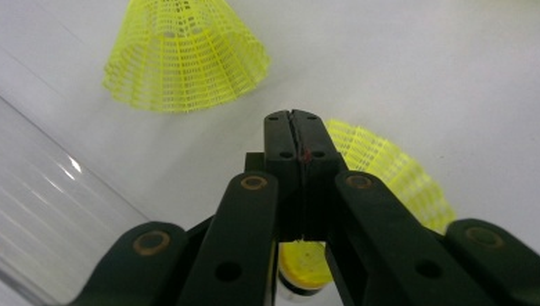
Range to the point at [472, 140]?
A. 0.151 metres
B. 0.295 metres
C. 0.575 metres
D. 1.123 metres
A.
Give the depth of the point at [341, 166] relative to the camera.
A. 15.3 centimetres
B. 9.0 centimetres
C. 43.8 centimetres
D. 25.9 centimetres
B.
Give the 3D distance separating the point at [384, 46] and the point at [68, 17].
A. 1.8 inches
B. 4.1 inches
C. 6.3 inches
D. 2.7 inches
C.
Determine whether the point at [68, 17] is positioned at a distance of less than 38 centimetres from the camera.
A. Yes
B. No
A.
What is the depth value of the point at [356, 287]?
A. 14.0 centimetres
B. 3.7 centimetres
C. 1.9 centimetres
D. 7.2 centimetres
D.
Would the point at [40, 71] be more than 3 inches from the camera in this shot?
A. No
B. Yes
B.
